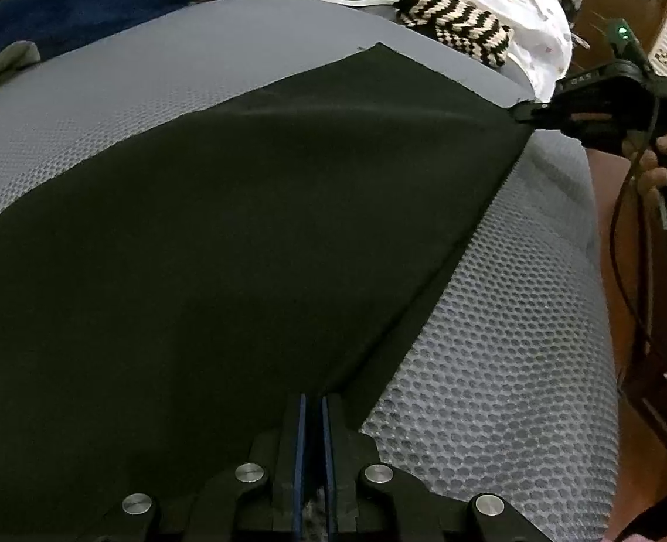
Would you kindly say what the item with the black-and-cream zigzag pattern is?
A patterned piece of fabric
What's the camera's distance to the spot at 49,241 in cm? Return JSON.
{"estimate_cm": 14.7}
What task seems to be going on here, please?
A dark piece of fabric is being spread out or folded using grippers.
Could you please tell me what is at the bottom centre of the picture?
Black gripper jaws with blue edges
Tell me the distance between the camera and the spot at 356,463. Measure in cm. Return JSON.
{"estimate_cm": 7.9}
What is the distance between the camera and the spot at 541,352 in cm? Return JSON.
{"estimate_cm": 16.7}
